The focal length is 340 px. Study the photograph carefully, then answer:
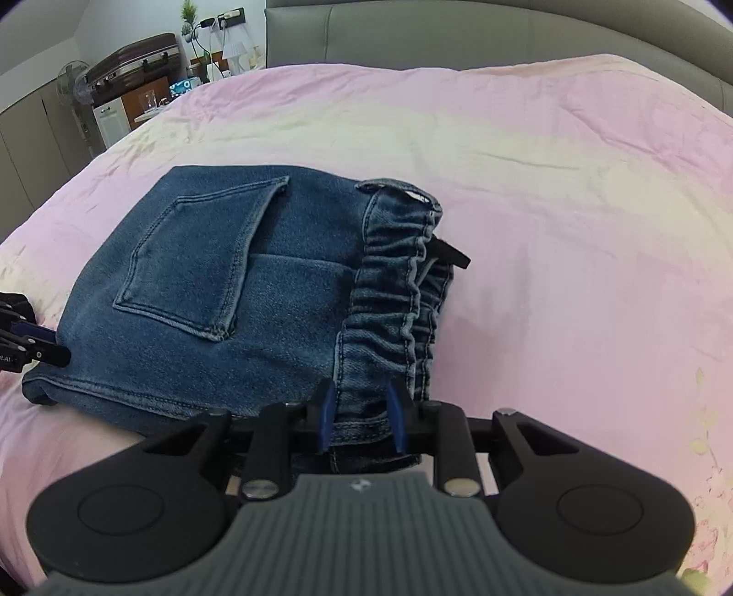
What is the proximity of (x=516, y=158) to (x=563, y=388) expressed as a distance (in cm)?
28.9

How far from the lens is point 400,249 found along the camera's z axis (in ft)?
0.51

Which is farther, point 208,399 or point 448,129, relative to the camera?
point 448,129

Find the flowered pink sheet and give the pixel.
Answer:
(572, 206)

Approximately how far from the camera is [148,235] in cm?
24.2

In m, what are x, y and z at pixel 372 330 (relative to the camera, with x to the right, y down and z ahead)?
(0.006, 0.008, 0.143)

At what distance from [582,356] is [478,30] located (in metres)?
0.90

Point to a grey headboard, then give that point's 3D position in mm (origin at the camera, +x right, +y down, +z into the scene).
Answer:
(458, 32), at (267, -744, 659)

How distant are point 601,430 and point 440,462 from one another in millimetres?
171

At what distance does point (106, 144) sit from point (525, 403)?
2010 mm

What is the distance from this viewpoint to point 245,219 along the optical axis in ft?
0.73

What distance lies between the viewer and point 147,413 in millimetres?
150

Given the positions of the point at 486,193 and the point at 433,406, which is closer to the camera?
the point at 433,406

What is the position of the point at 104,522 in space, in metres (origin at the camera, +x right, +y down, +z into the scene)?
(-0.044, 0.037, 0.038)

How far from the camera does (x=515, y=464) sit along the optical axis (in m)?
0.07

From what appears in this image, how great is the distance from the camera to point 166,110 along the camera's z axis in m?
0.61

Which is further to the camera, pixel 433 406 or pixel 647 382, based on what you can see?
pixel 647 382

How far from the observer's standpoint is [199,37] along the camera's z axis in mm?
1112

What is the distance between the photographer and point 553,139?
38.6 centimetres
